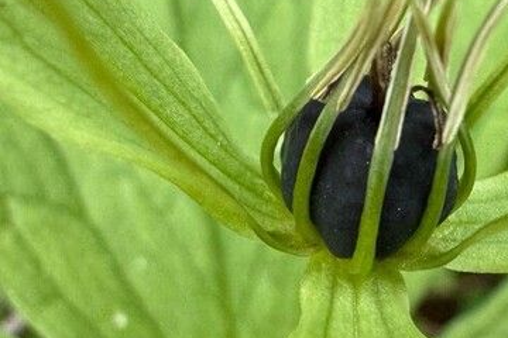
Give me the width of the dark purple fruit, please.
0.010 m
